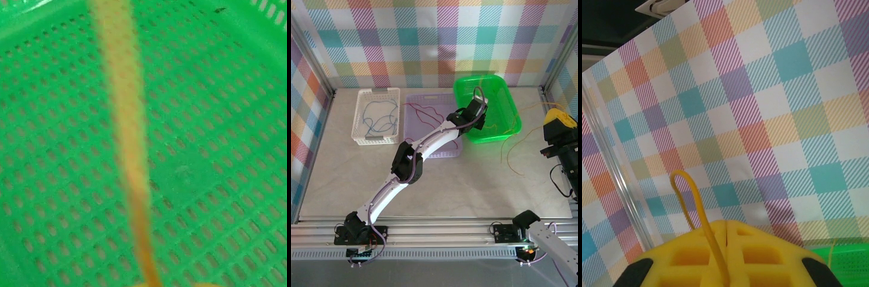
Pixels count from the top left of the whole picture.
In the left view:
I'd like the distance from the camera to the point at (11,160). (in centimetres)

approx. 19.5 cm

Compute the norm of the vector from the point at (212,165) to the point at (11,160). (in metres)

approx. 0.106 m

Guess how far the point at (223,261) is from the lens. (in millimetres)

approx. 161 mm

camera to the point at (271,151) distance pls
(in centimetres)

approx. 18.6 cm

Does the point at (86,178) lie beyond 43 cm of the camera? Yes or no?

no

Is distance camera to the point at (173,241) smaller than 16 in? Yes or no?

yes

